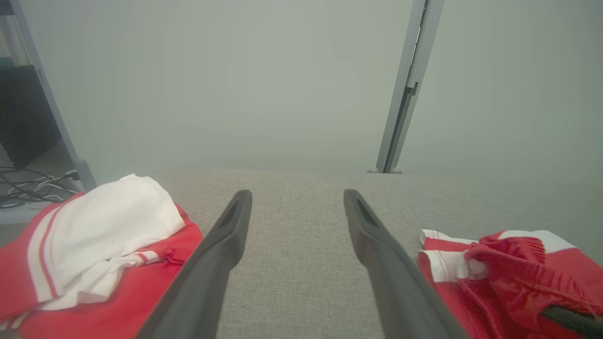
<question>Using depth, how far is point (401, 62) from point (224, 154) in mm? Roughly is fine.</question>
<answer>The distance is about 558 millimeters.</answer>
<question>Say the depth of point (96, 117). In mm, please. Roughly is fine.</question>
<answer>I'd say 642 millimeters.</answer>
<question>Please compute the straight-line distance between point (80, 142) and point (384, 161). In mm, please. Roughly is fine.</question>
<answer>About 943 millimeters, straight-line.</answer>
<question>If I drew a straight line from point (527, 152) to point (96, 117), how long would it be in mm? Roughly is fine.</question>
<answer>1312 millimeters or so.</answer>
